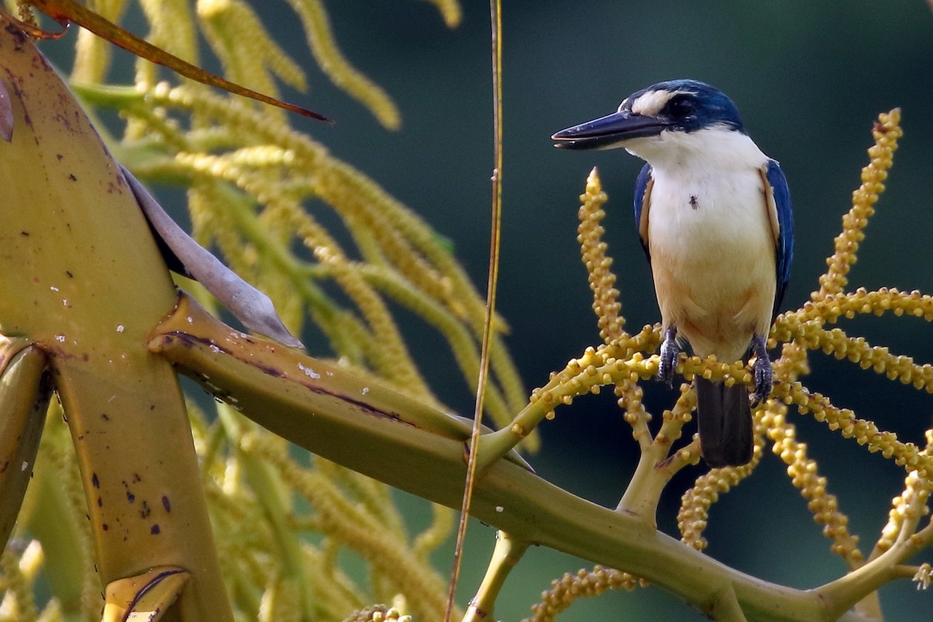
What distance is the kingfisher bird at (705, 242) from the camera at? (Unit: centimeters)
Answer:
Depth: 81.2 centimeters.
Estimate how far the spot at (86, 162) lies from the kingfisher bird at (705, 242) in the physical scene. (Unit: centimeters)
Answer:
About 34.5 centimeters, straight-line.
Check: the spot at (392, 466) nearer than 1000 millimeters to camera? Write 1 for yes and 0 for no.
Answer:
1
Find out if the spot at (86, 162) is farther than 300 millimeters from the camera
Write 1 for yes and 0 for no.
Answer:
1
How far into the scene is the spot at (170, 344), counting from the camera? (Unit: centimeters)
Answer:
It's roughly 53.2 centimeters from the lens.
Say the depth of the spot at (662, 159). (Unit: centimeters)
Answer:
Maybe 83.8 centimeters.
